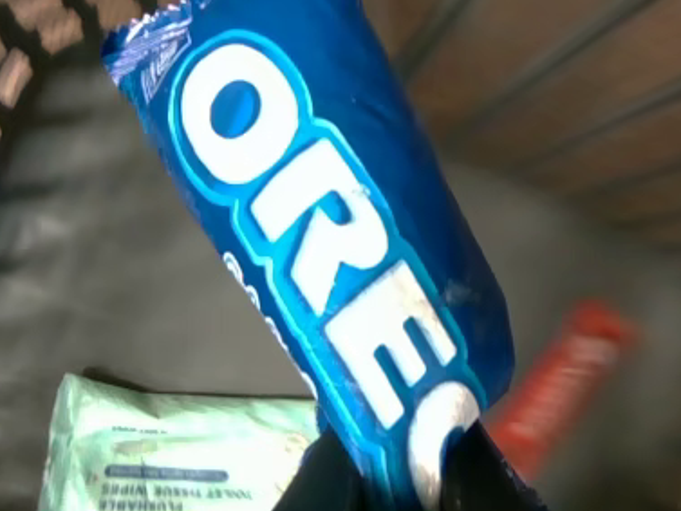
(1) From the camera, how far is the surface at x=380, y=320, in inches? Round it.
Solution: 3 inches
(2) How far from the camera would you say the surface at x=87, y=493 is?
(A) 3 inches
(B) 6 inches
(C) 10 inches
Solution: C
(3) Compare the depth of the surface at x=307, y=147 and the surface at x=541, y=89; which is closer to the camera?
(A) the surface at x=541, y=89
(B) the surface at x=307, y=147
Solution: B
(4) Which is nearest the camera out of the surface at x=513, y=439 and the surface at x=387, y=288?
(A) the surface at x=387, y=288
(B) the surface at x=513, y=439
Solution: A
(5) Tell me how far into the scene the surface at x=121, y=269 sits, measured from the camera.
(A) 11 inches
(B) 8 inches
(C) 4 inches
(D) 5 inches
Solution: A
